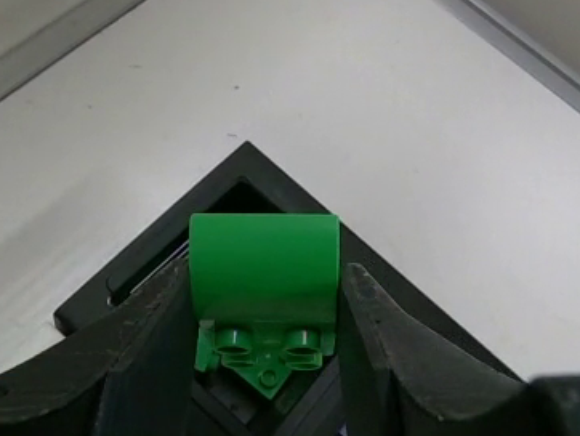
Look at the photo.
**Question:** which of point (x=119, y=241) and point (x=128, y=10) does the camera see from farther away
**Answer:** Point (x=128, y=10).

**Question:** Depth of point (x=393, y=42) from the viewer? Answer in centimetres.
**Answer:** 50.1 centimetres.

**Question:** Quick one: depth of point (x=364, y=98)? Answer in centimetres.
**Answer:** 46.7 centimetres.

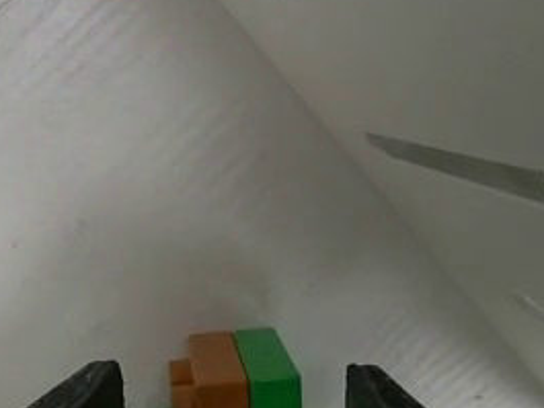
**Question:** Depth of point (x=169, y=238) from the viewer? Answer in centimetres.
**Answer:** 16.8 centimetres.

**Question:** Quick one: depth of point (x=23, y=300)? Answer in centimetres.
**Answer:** 16.5 centimetres.

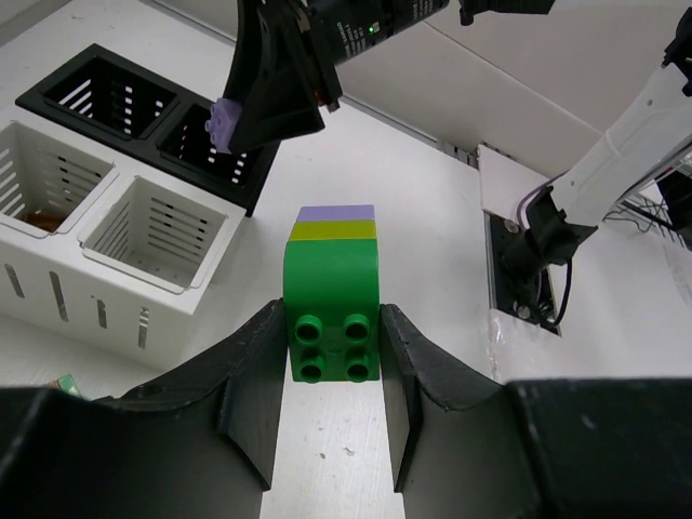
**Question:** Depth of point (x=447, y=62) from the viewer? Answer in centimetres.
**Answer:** 74.3 centimetres.

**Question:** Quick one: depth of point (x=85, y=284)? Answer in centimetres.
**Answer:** 28.3 centimetres.

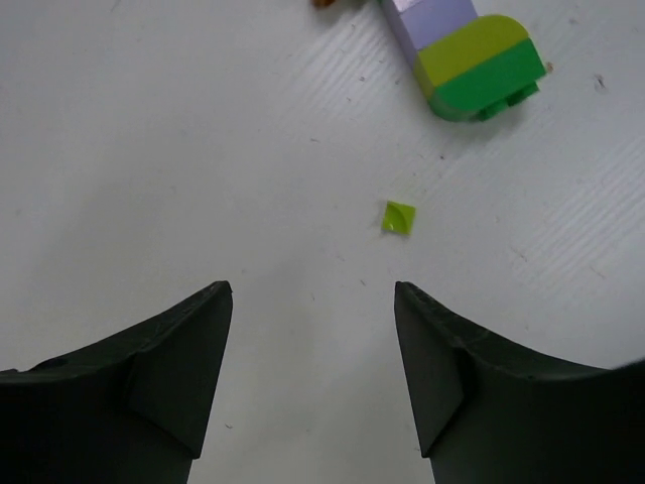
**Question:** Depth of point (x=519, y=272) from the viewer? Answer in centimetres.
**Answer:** 22.1 centimetres.

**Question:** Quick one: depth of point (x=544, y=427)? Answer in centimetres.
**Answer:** 5.3 centimetres.

